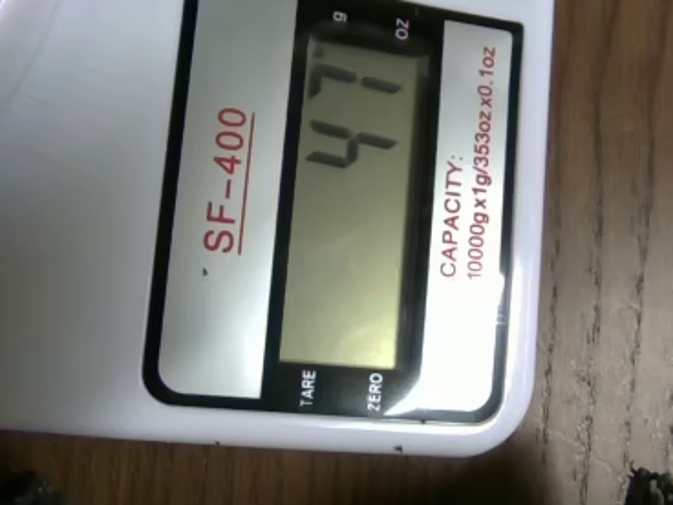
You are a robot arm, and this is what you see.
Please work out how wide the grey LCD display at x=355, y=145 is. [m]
0.018

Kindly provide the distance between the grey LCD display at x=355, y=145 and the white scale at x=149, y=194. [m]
0.033

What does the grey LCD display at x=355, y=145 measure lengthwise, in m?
0.052

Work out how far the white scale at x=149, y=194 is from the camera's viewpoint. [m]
0.090

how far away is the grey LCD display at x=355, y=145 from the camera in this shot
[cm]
9.7

